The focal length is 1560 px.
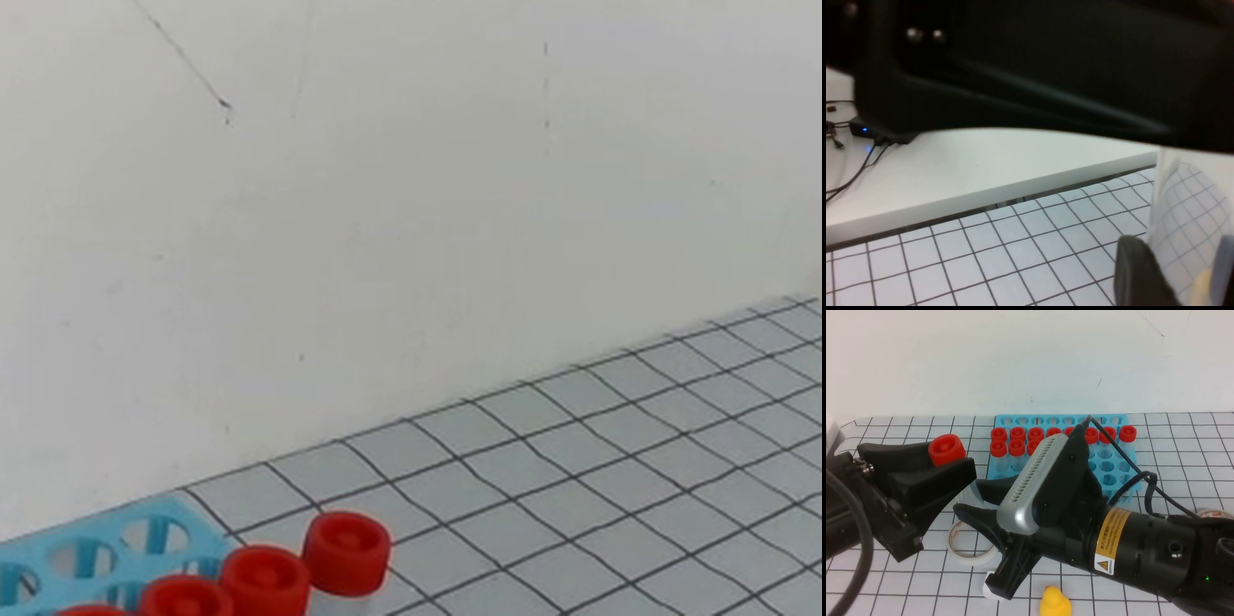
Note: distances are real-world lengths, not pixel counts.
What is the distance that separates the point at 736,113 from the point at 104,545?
1.544 ft

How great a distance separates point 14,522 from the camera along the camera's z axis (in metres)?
0.667

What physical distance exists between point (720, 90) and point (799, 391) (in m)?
0.199

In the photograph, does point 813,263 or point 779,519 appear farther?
point 813,263

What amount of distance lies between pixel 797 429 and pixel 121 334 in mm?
420

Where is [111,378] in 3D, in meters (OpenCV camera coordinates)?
(-0.125, 0.030, 0.668)

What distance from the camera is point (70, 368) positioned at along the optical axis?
65.0 cm

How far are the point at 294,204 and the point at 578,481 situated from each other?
21.9 centimetres

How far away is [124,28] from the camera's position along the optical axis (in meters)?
0.596

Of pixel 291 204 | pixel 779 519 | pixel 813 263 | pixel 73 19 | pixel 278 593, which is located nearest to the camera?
pixel 278 593

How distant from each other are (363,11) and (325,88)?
0.117 feet

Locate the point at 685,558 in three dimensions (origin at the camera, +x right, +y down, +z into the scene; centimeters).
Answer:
(13.3, 12.2, 74.9)

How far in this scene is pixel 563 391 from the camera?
885 mm

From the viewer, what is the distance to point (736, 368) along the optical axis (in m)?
0.957

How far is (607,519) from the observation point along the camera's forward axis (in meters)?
0.770

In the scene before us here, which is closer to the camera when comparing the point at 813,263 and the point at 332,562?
the point at 332,562

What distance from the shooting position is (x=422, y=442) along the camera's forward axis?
80.2cm

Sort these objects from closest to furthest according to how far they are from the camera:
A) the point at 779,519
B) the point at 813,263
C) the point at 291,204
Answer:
the point at 291,204
the point at 779,519
the point at 813,263

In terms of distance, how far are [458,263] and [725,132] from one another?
0.672 ft

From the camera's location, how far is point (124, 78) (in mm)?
605

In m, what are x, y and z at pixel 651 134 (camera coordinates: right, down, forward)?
(0.130, -0.094, 0.845)

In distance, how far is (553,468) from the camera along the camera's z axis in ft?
2.635

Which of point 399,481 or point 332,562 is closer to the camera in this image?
point 332,562
